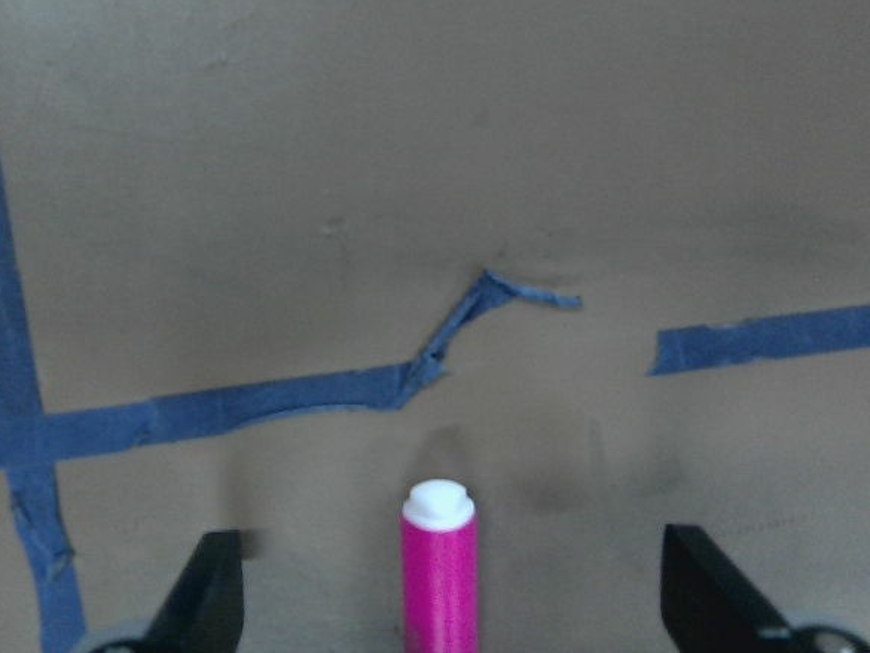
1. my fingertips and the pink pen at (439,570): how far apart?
around 0.7in
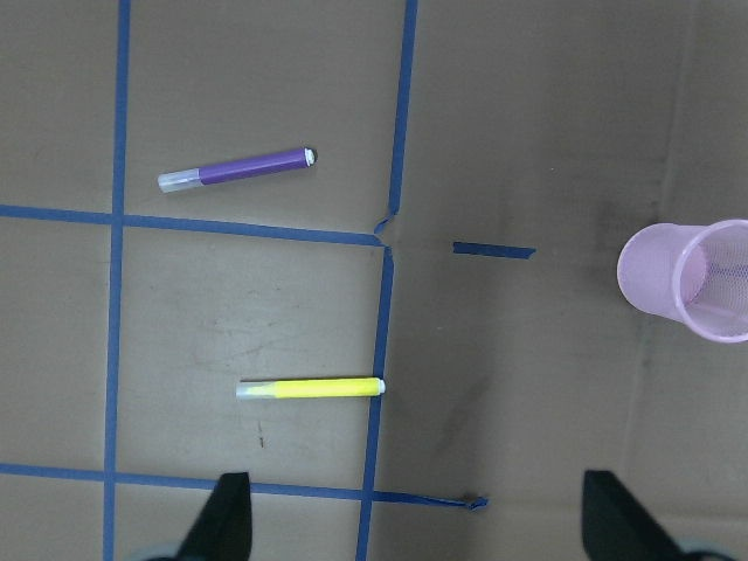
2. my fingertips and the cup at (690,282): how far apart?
around 16.3in
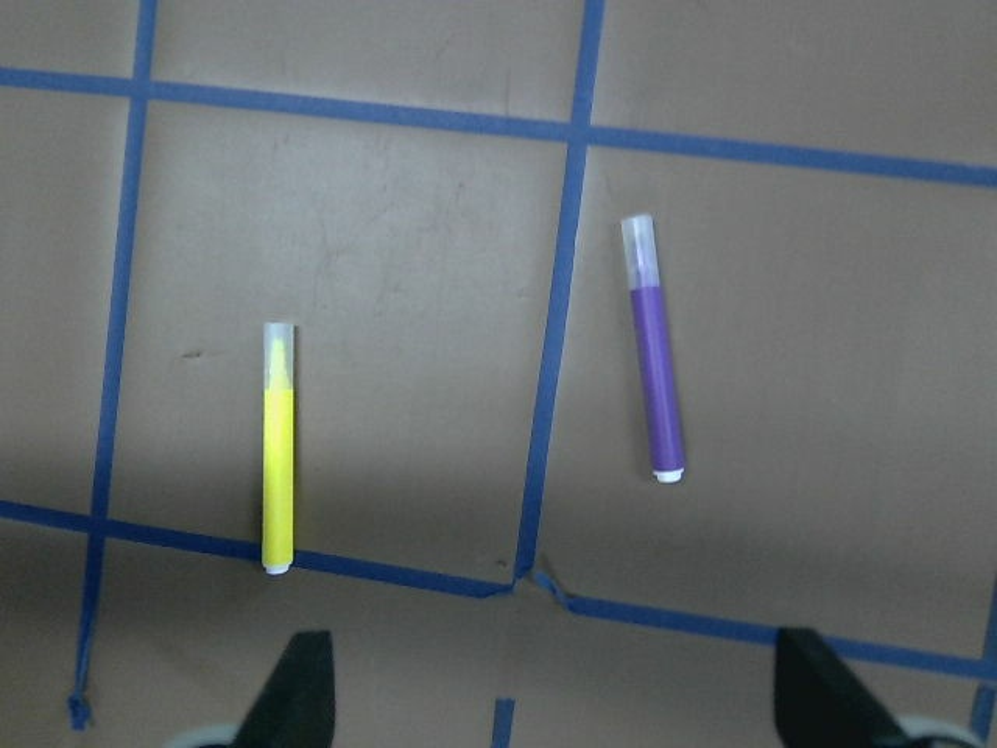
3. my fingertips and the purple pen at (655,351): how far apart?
around 8.7in
